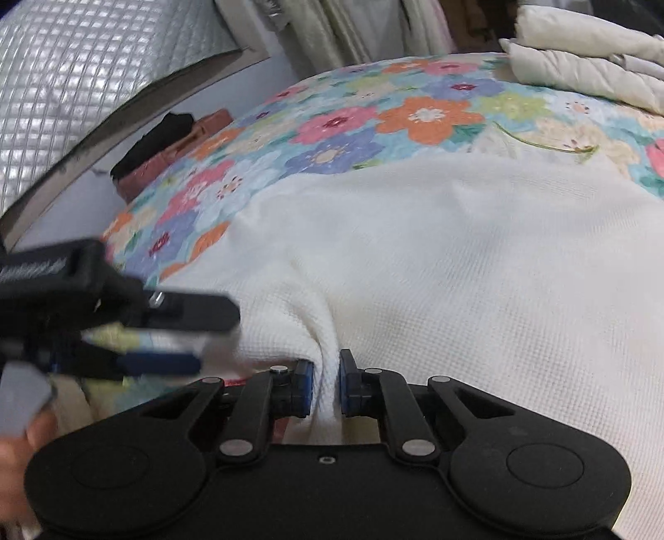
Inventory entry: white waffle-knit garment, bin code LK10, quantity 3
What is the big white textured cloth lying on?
A floral bedspread

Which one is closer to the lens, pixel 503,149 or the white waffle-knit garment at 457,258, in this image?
the white waffle-knit garment at 457,258

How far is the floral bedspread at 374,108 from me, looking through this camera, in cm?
46.7 cm

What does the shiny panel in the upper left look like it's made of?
It looks like silvery, quilted reflective material.

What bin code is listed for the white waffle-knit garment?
LK10

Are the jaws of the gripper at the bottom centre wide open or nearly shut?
Nearly shut, pinching fabric

